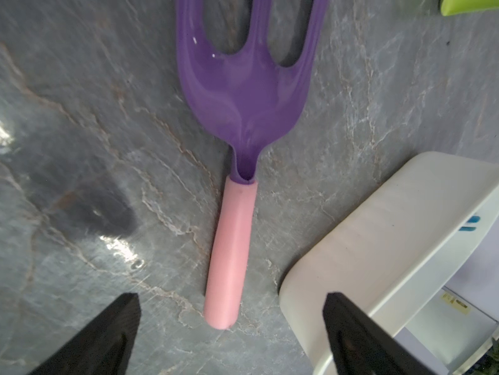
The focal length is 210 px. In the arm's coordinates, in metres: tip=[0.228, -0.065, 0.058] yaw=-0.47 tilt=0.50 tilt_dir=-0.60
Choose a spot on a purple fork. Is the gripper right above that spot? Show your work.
Purple fork: at (245, 95)
Going straight down, the gripper lands at: (192, 237)
Gap right in the picture ≈ 0.030 m
Gap up in the picture ≈ 0.076 m
Picture right, in the arm's axes = (cos(yaw), sin(yaw)) = (cos(-0.47), sin(-0.47)) = (0.892, -0.453)
Picture up, in the arm's axes = (-sin(yaw), cos(yaw)) = (0.453, 0.892)
Move = gap right × picture right + gap up × picture up = 0.030 × (0.892, -0.453) + 0.076 × (0.453, 0.892) = (0.061, 0.054) m
New position = tip + move = (0.228, -0.065) + (0.061, 0.054) = (0.289, -0.011) m
Distance to move = √(0.061² + 0.054²) = 0.081 m
Lined up (within 0.02 m)? 0.081 ≥ 0.02, so no
